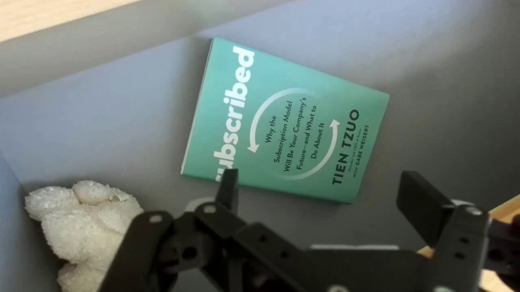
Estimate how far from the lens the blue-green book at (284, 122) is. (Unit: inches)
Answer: 14.4 inches.
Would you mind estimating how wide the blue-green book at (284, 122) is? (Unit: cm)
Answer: 15.8 centimetres.
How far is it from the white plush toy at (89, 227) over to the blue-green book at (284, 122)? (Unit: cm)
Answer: 23.3 centimetres.
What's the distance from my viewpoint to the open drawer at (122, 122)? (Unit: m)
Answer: 0.332 metres.
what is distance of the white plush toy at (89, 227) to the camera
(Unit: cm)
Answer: 28.2 centimetres.
